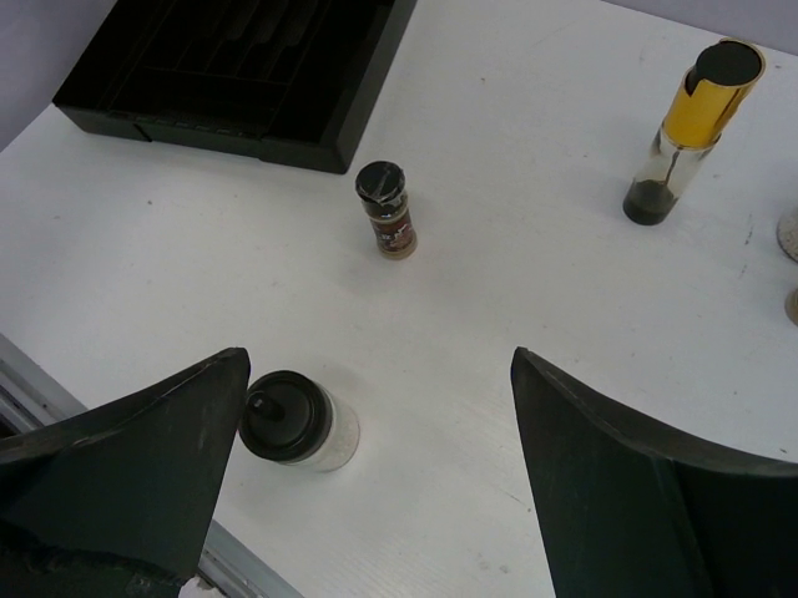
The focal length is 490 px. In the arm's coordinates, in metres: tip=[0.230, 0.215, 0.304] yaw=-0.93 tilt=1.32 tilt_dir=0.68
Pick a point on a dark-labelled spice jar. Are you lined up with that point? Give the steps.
Dark-labelled spice jar: at (380, 181)
Going straight down, the gripper lands at: (446, 468)
Gap right in the picture ≈ -0.036 m
Gap up in the picture ≈ 0.211 m
Picture right, in the arm's axes = (cos(yaw), sin(yaw)) = (cos(-0.93), sin(-0.93)) = (0.598, -0.802)
Picture up, in the arm's axes = (-sin(yaw), cos(yaw)) = (0.802, 0.598)
Move = gap right * picture right + gap up * picture up = -0.036 * (0.598, -0.802) + 0.211 * (0.802, 0.598) = (0.148, 0.155) m
Target = tip + move = (0.230, 0.215) + (0.148, 0.155) = (0.378, 0.370) m
Distance to move = sqrt(0.148^2 + 0.155^2) = 0.214 m
Lined up (within 0.02 m)? 0.214 >= 0.02, so no
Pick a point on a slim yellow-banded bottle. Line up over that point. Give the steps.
Slim yellow-banded bottle: at (716, 86)
Going straight down, the gripper lands at: (446, 468)
Gap right in the picture ≈ 0.193 m
Gap up in the picture ≈ 0.210 m
Picture right, in the arm's axes = (cos(yaw), sin(yaw)) = (cos(-0.93), sin(-0.93)) = (0.598, -0.802)
Picture up, in the arm's axes = (-sin(yaw), cos(yaw)) = (0.802, 0.598)
Move = gap right * picture right + gap up * picture up = 0.193 * (0.598, -0.802) + 0.210 * (0.802, 0.598) = (0.284, -0.029) m
Target = tip + move = (0.230, 0.215) + (0.284, -0.029) = (0.514, 0.186) m
Distance to move = sqrt(0.284^2 + (-0.029)^2) = 0.285 m
Lined up to begin with (within 0.02 m)? 0.285 >= 0.02, so no
